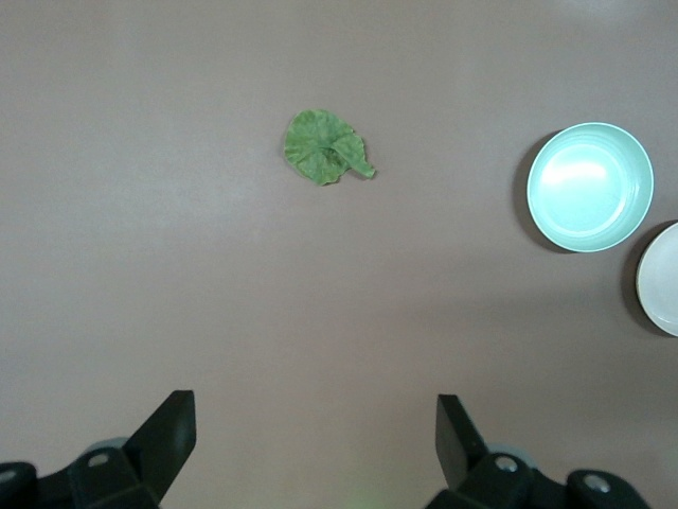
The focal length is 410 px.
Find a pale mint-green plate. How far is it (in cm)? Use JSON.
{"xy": [591, 180], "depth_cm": 64.7}
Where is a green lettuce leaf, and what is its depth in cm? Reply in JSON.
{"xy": [323, 147], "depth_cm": 63.7}
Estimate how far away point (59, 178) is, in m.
0.64
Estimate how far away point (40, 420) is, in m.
0.68
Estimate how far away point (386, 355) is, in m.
0.68
